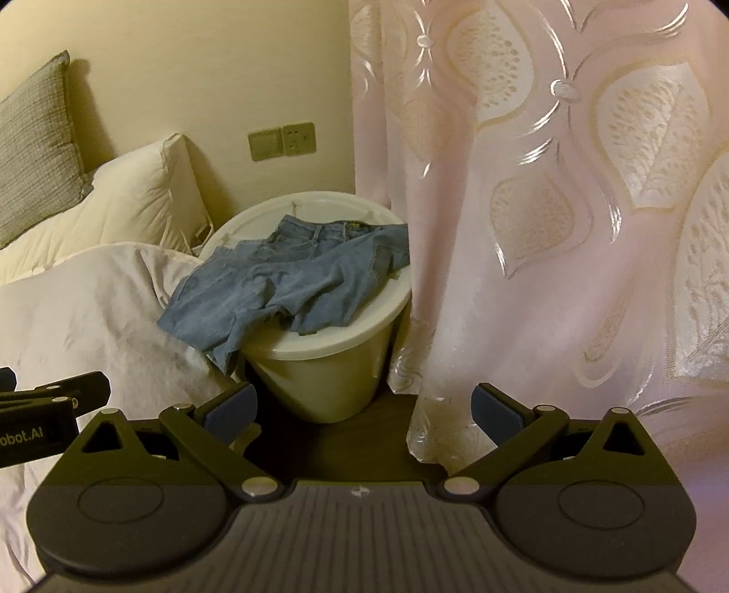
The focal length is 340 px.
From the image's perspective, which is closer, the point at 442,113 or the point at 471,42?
the point at 471,42

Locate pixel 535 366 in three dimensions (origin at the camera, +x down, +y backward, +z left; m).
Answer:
(0.078, -0.384, -0.225)

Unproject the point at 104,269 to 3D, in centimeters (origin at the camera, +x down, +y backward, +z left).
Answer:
(-7.7, -57.5, 54.1)

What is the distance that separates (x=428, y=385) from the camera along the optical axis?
0.67m

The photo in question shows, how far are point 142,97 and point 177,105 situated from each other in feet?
0.37

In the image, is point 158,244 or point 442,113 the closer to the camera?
point 442,113

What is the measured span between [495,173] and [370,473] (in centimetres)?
86.2

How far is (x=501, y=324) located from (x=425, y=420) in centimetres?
42.8

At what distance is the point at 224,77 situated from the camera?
0.70 metres

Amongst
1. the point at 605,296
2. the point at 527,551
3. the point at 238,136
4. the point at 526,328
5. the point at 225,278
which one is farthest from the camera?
the point at 238,136

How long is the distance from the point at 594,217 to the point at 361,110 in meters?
0.63

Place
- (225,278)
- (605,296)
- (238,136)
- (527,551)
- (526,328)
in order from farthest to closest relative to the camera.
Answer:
(238,136), (225,278), (526,328), (605,296), (527,551)

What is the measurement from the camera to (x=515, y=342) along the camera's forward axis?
0.40m

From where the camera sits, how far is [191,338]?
0.52 metres

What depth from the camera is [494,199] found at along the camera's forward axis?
0.33m

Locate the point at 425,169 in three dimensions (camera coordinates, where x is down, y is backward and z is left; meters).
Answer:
(-0.209, -0.488, -0.104)

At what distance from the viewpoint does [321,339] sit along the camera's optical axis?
556mm

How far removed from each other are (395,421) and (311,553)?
1.03 meters

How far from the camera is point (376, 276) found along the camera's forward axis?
2.028 ft

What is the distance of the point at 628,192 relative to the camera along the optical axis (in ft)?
0.65

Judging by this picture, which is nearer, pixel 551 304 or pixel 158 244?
pixel 551 304

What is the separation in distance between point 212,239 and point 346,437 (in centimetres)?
68.6

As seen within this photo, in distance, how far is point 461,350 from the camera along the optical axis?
518 mm
